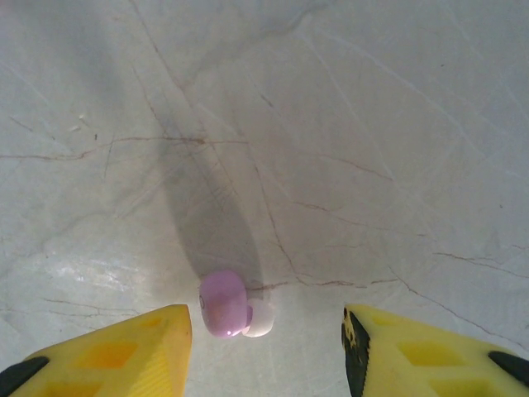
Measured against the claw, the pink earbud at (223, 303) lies left.
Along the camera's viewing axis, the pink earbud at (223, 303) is 9.8 cm out.
